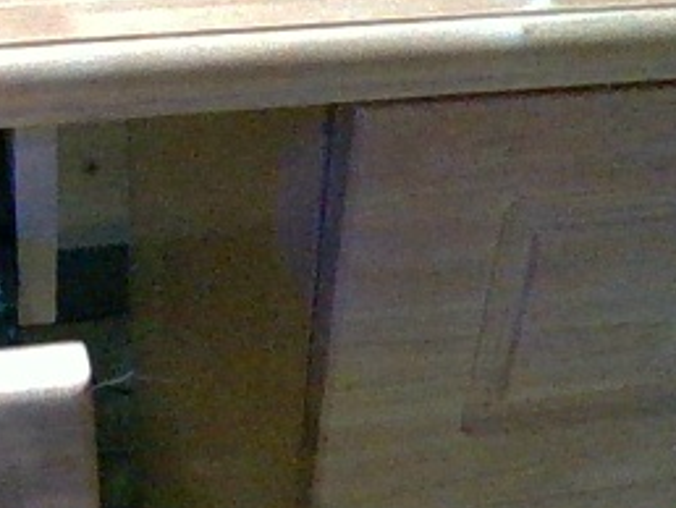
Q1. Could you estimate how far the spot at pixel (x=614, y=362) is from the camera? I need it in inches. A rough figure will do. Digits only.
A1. 17

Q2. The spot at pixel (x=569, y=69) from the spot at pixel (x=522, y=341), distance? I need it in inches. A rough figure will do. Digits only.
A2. 4

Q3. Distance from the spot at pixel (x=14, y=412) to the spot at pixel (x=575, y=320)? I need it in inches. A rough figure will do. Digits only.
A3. 9

